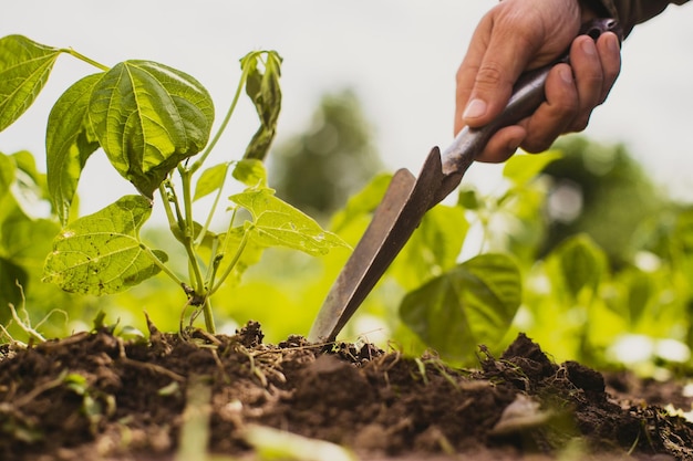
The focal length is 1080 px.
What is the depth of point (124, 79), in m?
0.60
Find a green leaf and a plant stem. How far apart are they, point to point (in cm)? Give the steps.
Green leaf: at (69, 144), depth ≈ 65.0 cm
Plant stem: at (223, 124), depth ≈ 66.0 cm
Offset across the image ≈ 9.3 cm
Depth offset = 66.0 − 65.0 = 1.0 cm
Distance = √(offset across the image² + depth offset²) = √(9.3² + 1.0²) = 9.4 cm
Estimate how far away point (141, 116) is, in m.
0.60
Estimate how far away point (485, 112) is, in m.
0.77
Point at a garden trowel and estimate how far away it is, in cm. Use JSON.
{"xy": [423, 198], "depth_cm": 67.8}
